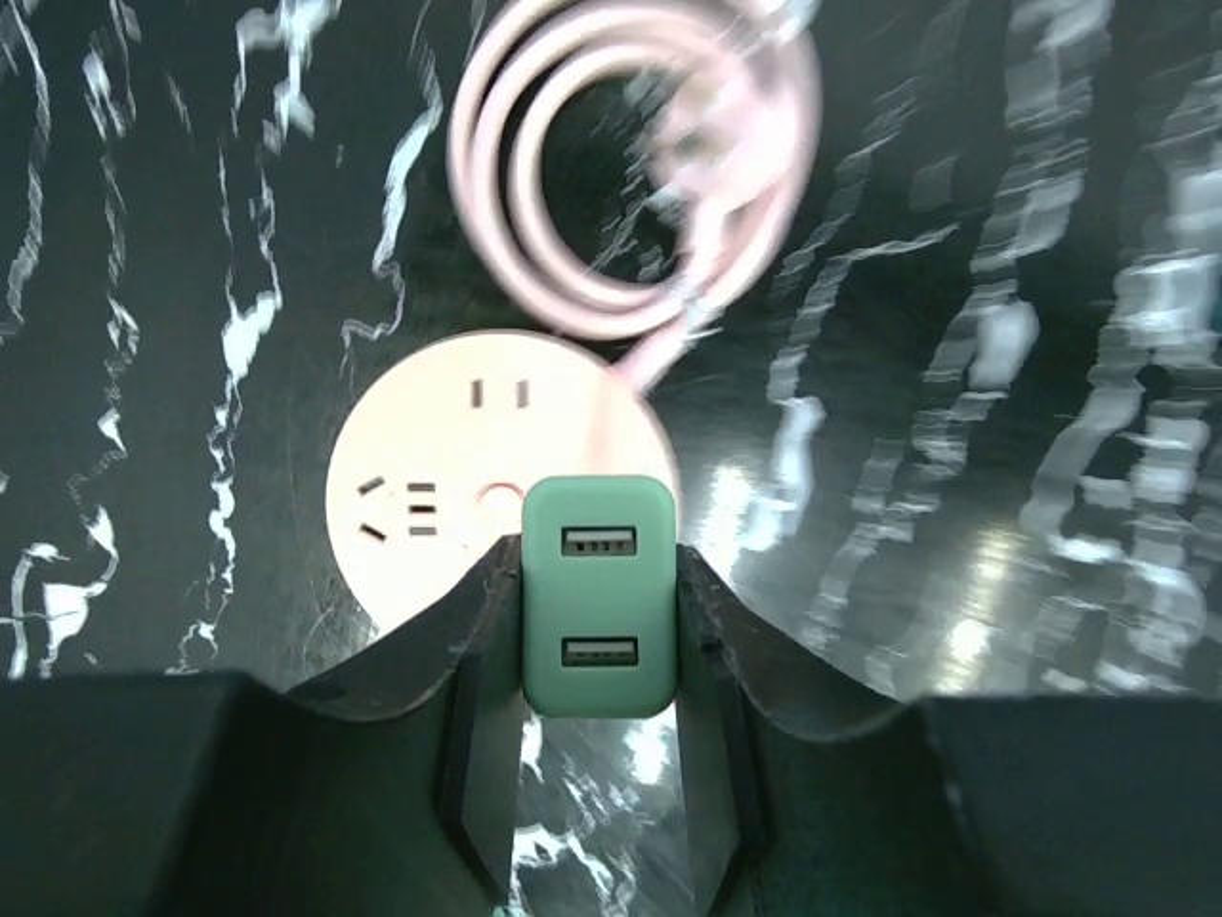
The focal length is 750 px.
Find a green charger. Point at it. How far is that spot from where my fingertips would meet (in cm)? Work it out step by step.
Where the fingertips would meet: pixel (604, 562), depth ≈ 14.9 cm
Green charger: pixel (600, 564), depth ≈ 12.6 cm
Ahead = object depth - fingertip depth = 12.6 - 14.9 = -2.3 cm
Right of the fingertips ≈ 0.0 cm
Down from the fingertips ≈ -0.3 cm
Distance = sqrt(ahead^2 + right^2 + down^2) = sqrt((-2.3)^2 + 0.0^2 + (-0.3)^2) = 2.3 cm
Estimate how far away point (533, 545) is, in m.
0.13
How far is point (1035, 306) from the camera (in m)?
0.24
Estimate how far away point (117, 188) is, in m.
0.22
